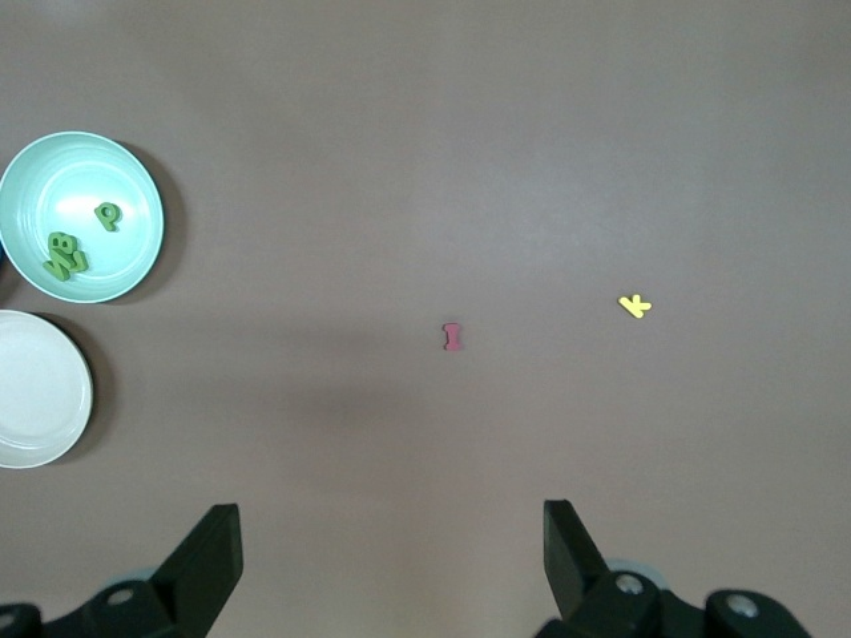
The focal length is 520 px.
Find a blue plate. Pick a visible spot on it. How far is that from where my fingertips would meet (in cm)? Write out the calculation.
Where the fingertips would meet: pixel (394, 508), depth ≈ 16.4 cm
Blue plate: pixel (69, 173), depth ≈ 61.2 cm
Ahead = object depth - fingertip depth = 61.2 - 16.4 = 44.8 cm
Right of the fingertips ≈ -42.0 cm
Down from the fingertips ≈ -23.7 cm
Total distance = √(ahead² + right² + down²) = √(44.8² + (-42.0)² + (-23.7)²) = 65.8 cm
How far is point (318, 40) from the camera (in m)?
0.591
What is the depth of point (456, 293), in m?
0.619
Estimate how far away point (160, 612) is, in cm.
9.8
